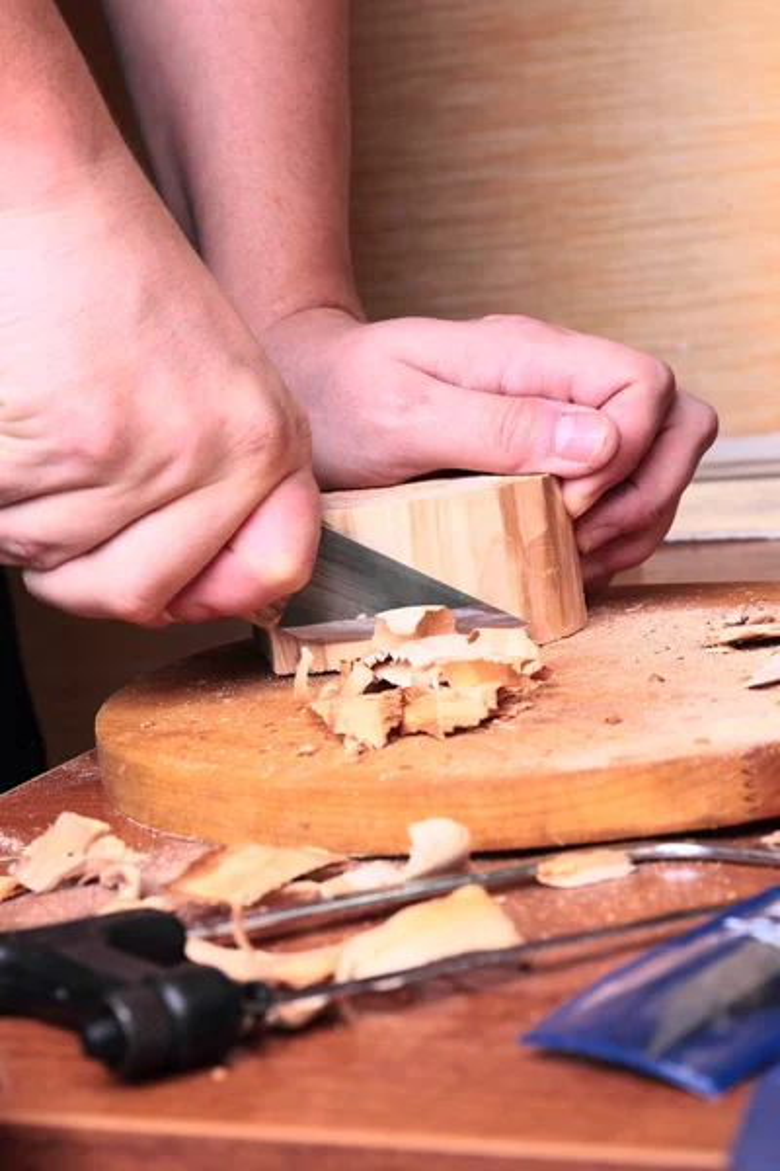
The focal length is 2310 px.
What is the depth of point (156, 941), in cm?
51.1
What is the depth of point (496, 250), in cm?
106.5
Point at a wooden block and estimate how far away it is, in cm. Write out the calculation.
Position in the image: (455, 551)
Endpoints: (256, 633), (572, 531)
Size in the image = √((572 − 256)² + (633 − 531)²) = 332 px
True size ≈ 10.4 cm
Distance from the camera = focal length × true size ÷ size in the image = 2310 × 10.4 ÷ 332 = 72.4 cm
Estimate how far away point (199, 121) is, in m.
0.845
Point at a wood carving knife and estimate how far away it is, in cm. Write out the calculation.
Position in the image: (371, 592)
Endpoints: (252, 613), (527, 623)
Size in the image = √((527 − 252)² + (623 − 613)²) = 275 px
True size ≈ 8.6 cm
Distance from the camera = focal length × true size ÷ size in the image = 2310 × 8.6 ÷ 275 = 72.2 cm
